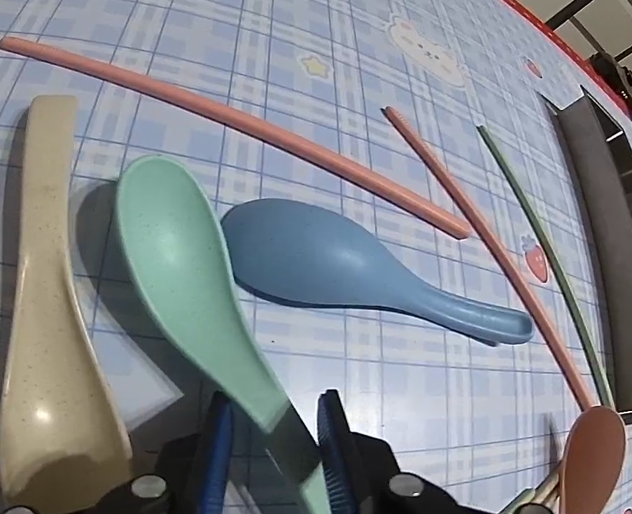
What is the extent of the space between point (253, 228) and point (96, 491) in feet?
0.308

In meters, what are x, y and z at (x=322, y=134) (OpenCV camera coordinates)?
(0.003, -0.054, 0.184)

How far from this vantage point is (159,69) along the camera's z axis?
0.157 metres

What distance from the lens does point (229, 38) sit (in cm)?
18.1

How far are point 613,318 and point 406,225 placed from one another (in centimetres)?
21.3

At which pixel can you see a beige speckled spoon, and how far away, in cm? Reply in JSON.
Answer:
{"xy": [43, 300], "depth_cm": 9.6}

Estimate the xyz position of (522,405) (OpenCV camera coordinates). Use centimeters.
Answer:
(10.6, 7.2, 19.1)

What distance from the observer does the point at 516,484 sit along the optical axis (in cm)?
17.4

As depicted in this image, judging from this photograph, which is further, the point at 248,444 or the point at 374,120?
the point at 374,120

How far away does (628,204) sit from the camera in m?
0.273

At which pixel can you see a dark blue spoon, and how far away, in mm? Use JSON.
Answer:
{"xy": [344, 271], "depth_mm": 147}

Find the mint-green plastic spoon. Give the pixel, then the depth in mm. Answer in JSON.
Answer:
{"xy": [198, 286], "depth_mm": 117}

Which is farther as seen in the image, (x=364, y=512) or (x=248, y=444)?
(x=248, y=444)

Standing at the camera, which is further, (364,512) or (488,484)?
(488,484)

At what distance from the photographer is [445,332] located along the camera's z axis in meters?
0.180

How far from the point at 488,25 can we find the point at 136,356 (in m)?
0.415

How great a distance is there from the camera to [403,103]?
0.223 m

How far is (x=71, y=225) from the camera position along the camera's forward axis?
0.395 feet

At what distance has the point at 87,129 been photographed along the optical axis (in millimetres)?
133

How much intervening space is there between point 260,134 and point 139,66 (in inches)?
2.27
